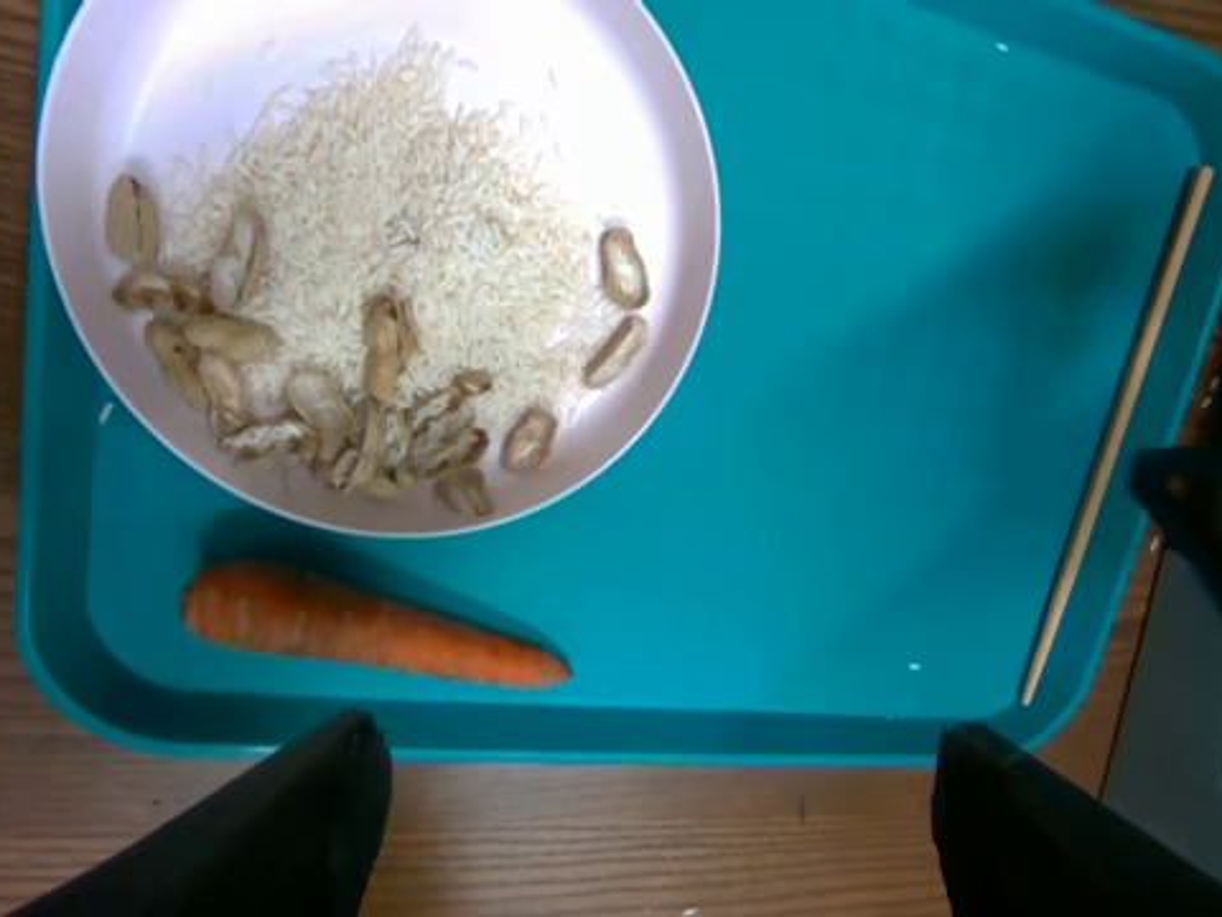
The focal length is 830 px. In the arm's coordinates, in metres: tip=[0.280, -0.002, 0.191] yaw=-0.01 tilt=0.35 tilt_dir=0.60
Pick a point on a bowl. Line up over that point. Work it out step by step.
Bowl: at (171, 64)
Going straight down, the gripper lands at: (494, 423)
Offset right in the picture: about -0.082 m
Offset up in the picture: about 0.103 m
Picture right, in the arm's axes = (cos(yaw), sin(yaw)) = (cos(-0.01), sin(-0.01)) = (1.000, -0.010)
Picture up, in the arm's axes = (-sin(yaw), cos(yaw)) = (0.010, 1.000)
Move = offset right * picture right + offset up * picture up = -0.082 * (1.000, -0.010) + 0.103 * (0.010, 1.000) = (-0.081, 0.104) m
Goal = tip + move = (0.280, -0.002) + (-0.081, 0.104) = (0.199, 0.102) m
Length of the move = sqrt((-0.081)^2 + 0.104^2) = 0.132 m
Lined up to begin with (within 0.02 m)? 0.132 >= 0.02, so no
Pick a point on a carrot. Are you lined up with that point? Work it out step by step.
Carrot: at (263, 610)
Going straight down, the gripper lands at: (494, 423)
Offset right in the picture: about -0.073 m
Offset up in the picture: about -0.050 m
Picture right, in the arm's axes = (cos(yaw), sin(yaw)) = (cos(-0.01), sin(-0.01)) = (1.000, -0.010)
Picture up, in the arm's axes = (-sin(yaw), cos(yaw)) = (0.010, 1.000)
Move = offset right * picture right + offset up * picture up = -0.073 * (1.000, -0.010) + (-0.050) * (0.010, 1.000) = (-0.073, -0.049) m
Goal = tip + move = (0.280, -0.002) + (-0.073, -0.049) = (0.207, -0.051) m
Length of the move = sqrt((-0.073)^2 + (-0.049)^2) = 0.088 m
Lined up (within 0.02 m)? 0.088 >= 0.02, so no
